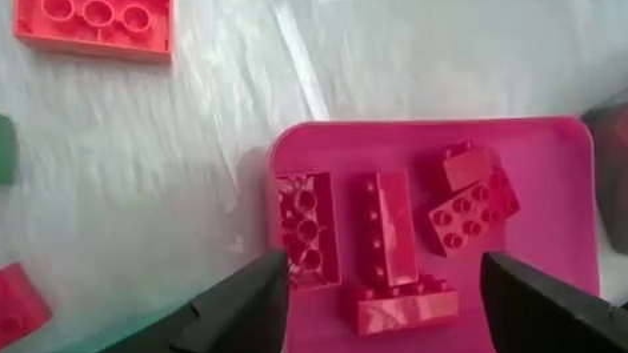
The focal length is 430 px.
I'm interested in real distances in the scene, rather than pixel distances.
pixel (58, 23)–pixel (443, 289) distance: 239 mm
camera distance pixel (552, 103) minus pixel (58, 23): 100 mm
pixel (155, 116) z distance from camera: 238 mm
